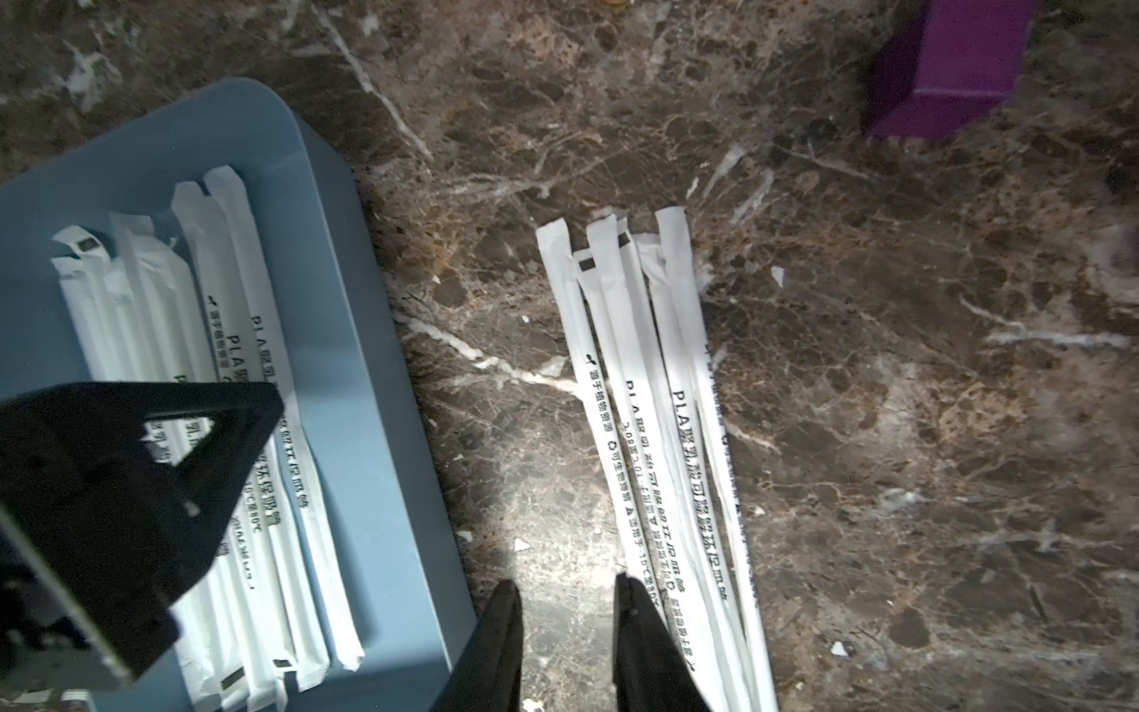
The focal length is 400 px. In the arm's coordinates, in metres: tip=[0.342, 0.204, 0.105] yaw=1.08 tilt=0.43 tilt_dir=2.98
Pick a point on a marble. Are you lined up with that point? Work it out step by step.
Marble: at (931, 372)
Spot straight below the gripper: (594, 469)
Offset right in the picture ≈ 0.137 m
Offset up in the picture ≈ 0.046 m
Picture right, in the arm's axes = (cos(yaw), sin(yaw)) = (cos(1.08), sin(1.08)) = (0.471, 0.882)
Picture up, in the arm's axes = (-sin(yaw), cos(yaw)) = (-0.882, 0.471)
Move = offset right × picture right + offset up × picture up = 0.137 × (0.471, 0.882) + 0.046 × (-0.882, 0.471) = (0.024, 0.143) m
Goal = tip + move = (0.342, 0.204) + (0.024, 0.143) = (0.366, 0.347) m
Distance to move = √(0.024² + 0.143²) = 0.145 m
Lined up (within 0.02 m)? 0.145 ≥ 0.02, so no
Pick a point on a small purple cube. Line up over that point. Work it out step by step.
Small purple cube: at (947, 67)
Spot straight below the gripper: (594, 469)
Offset right in the picture ≈ 0.114 m
Offset up in the picture ≈ 0.139 m
Picture right, in the arm's axes = (cos(yaw), sin(yaw)) = (cos(1.08), sin(1.08)) = (0.471, 0.882)
Picture up, in the arm's axes = (-sin(yaw), cos(yaw)) = (-0.882, 0.471)
Move = offset right × picture right + offset up × picture up = 0.114 × (0.471, 0.882) + 0.139 × (-0.882, 0.471) = (-0.069, 0.166) m
Goal = tip + move = (0.342, 0.204) + (-0.069, 0.166) = (0.273, 0.370) m
Distance to move = √((-0.069)² + 0.166²) = 0.180 m
Lined up already (within 0.02 m)? 0.180 ≥ 0.02, so no
